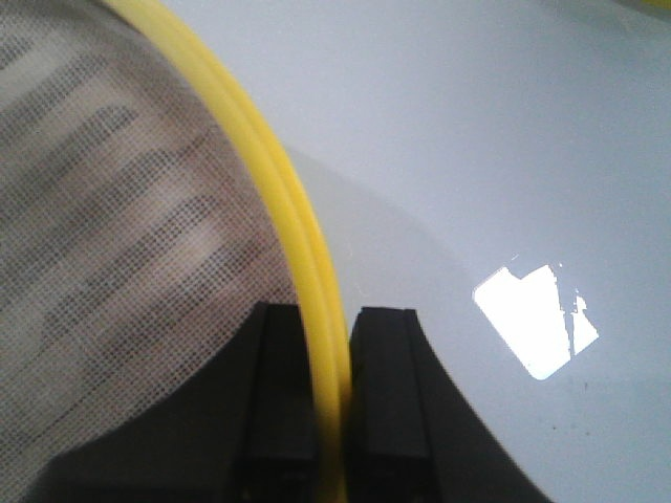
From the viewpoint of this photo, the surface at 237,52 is 23.0 cm away.
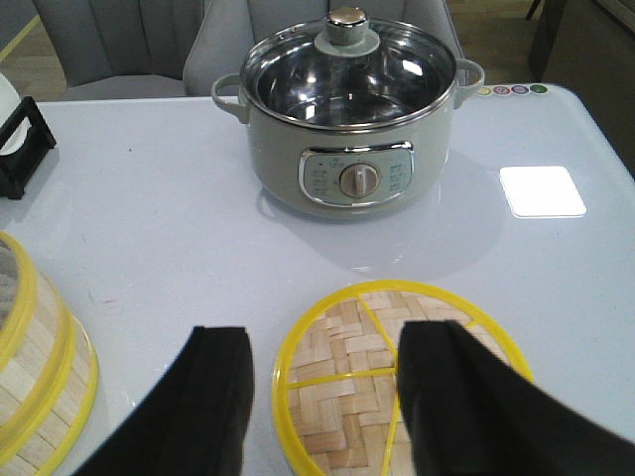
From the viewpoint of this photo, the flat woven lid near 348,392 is 40.2 cm away.
